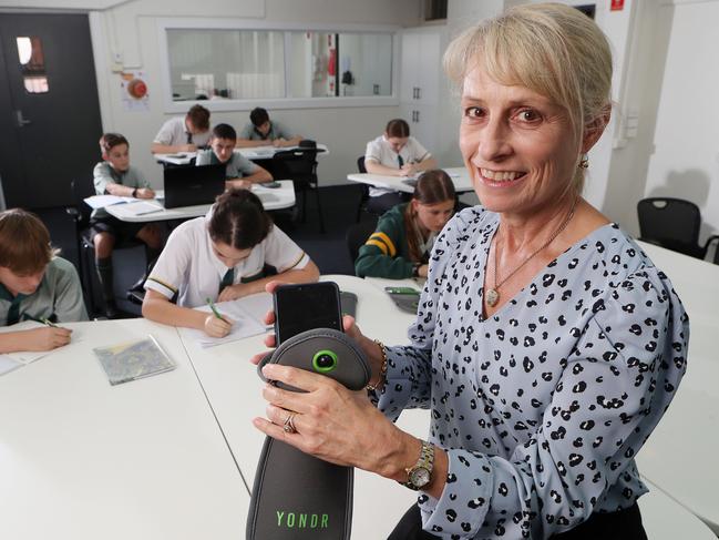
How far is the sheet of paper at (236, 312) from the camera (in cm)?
208.6
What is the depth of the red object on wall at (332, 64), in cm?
788.3
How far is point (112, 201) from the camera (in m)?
3.945
